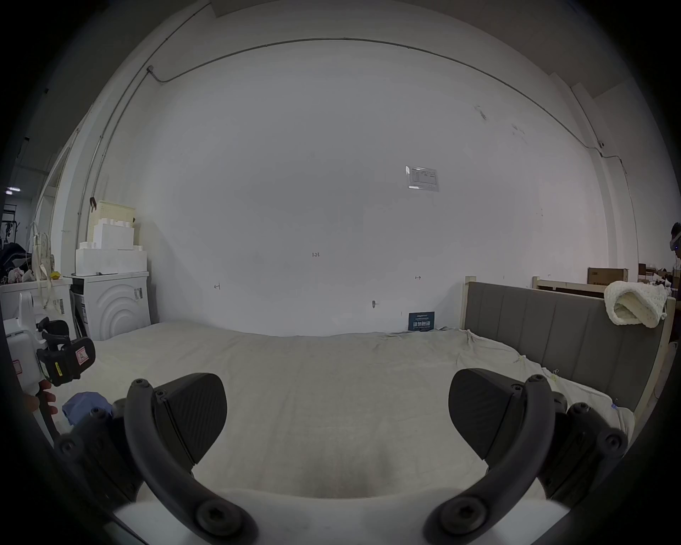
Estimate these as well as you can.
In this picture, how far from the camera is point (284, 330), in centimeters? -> 113
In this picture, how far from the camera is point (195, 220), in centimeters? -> 109
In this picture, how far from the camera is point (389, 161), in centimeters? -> 112
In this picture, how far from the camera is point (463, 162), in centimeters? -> 113
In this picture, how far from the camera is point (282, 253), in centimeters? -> 112
